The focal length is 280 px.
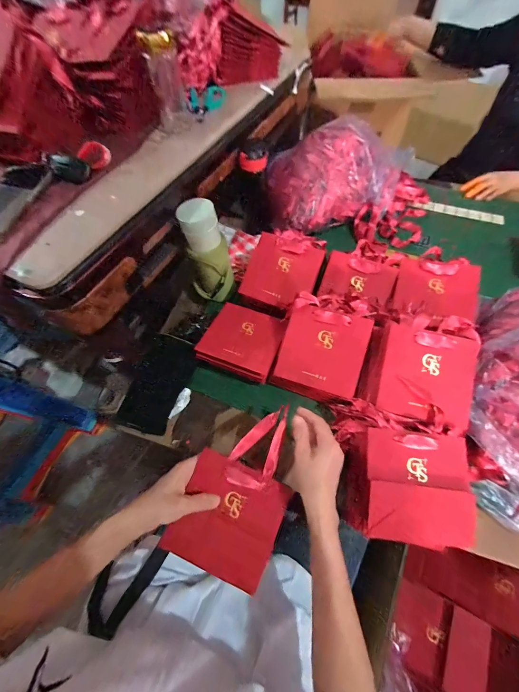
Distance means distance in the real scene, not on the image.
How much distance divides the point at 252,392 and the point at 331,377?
5.99 inches

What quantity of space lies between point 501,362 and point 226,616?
55.9cm

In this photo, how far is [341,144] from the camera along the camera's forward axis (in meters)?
0.669

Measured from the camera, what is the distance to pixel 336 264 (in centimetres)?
58.3

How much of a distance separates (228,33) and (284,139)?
284 millimetres

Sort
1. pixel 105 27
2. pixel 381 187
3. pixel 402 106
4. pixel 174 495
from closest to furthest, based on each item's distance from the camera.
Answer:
pixel 174 495, pixel 105 27, pixel 381 187, pixel 402 106

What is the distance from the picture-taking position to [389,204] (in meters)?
0.742

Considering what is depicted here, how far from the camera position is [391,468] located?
0.405 metres

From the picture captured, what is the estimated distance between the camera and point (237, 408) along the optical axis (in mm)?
534

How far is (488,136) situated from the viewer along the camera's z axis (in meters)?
0.936

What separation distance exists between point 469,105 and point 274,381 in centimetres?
114.9

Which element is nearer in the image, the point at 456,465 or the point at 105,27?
the point at 456,465

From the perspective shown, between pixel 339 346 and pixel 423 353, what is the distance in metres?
0.128

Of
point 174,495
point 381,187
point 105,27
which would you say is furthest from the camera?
point 381,187

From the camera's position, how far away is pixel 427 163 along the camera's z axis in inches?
41.62

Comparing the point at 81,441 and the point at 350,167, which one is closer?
the point at 350,167

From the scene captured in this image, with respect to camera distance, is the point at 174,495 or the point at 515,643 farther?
the point at 515,643

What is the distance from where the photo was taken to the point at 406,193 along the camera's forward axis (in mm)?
794

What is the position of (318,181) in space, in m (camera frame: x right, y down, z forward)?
(0.137, -0.385, 0.650)

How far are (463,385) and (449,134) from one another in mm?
1031

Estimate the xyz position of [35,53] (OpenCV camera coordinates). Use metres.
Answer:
(-0.343, -0.449, 0.427)

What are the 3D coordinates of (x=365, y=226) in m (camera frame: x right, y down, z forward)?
(0.283, -0.320, 0.744)

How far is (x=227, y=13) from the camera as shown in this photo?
1.802 feet
